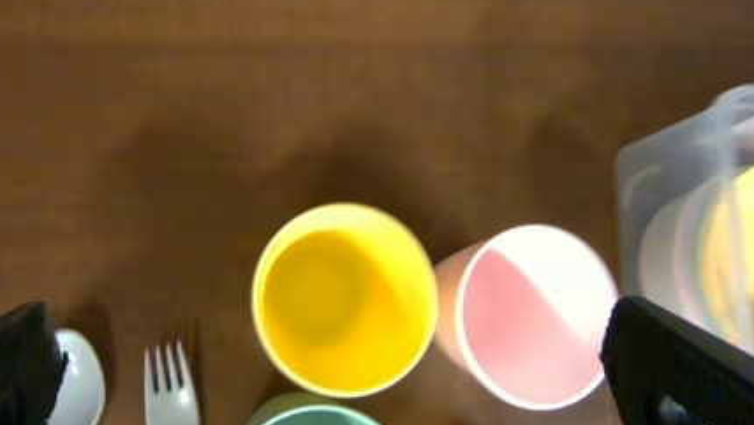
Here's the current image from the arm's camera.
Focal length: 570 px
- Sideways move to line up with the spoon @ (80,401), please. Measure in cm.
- 12.6 cm to the left.
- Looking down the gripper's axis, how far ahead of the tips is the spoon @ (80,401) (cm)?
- That'd be 11.9 cm.
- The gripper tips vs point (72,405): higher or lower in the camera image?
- The gripper tips are higher in the camera image.
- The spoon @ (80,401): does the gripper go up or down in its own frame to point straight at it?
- To aim directly at the spoon @ (80,401), the end effector must shift, in its own frame, down.
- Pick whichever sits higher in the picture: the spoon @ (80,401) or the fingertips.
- The fingertips are higher in the picture.
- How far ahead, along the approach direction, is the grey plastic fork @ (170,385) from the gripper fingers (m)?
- Something like 0.133 m.
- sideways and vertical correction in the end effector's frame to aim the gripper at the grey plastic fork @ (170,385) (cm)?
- Move the gripper 8.6 cm to the left and 17.4 cm down.
